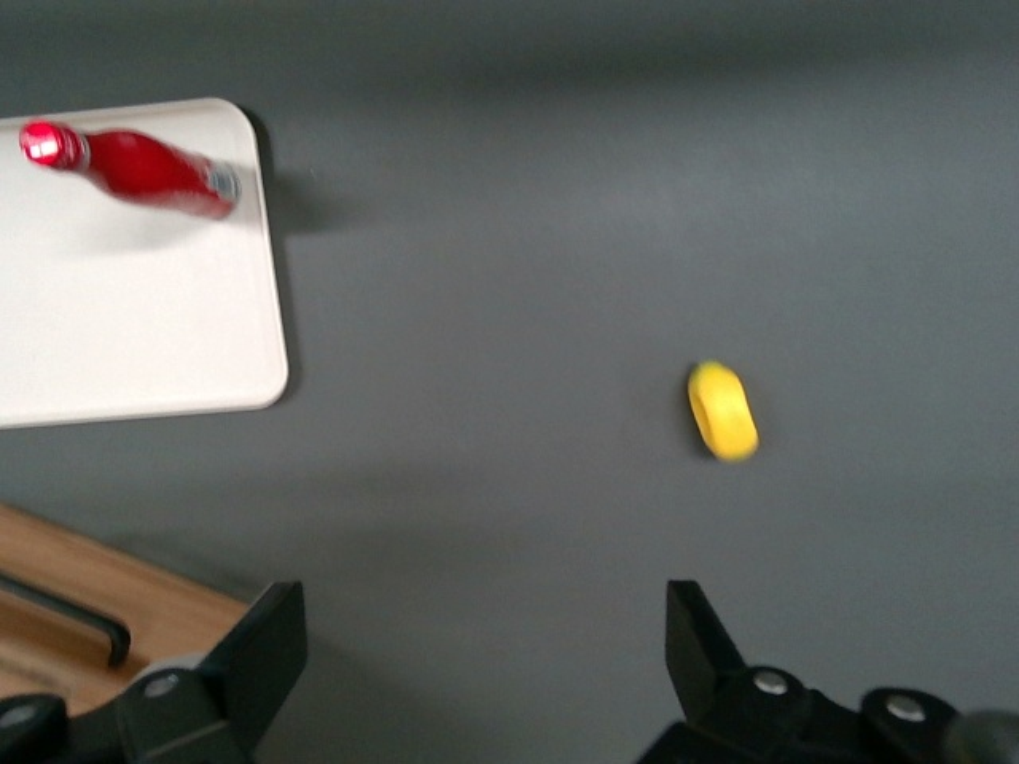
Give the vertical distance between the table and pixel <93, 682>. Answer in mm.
roughly 179 millimeters
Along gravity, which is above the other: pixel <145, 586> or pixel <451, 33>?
pixel <145, 586>
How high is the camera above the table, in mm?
roughly 553 millimeters
